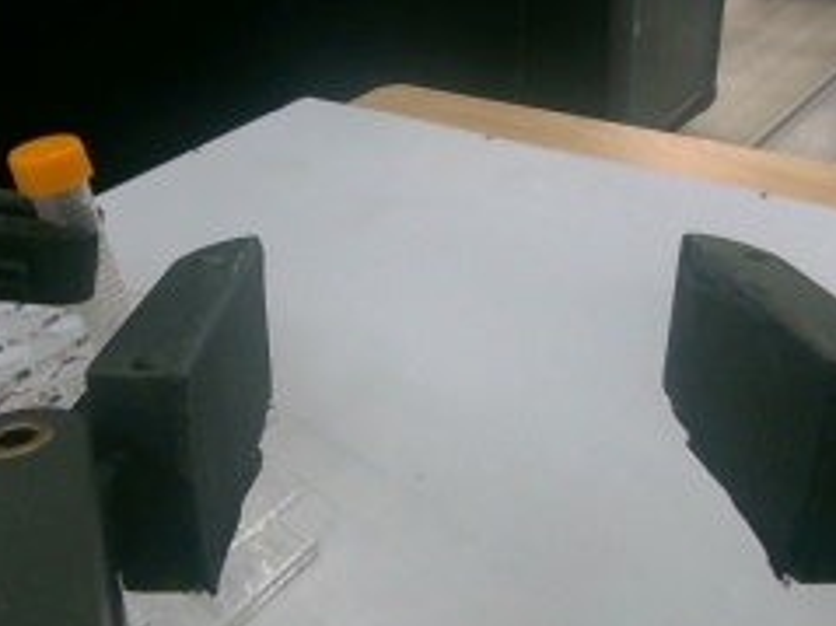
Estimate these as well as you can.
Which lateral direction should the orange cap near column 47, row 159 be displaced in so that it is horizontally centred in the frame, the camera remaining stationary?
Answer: right
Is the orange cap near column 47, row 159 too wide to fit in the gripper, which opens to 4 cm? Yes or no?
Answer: no
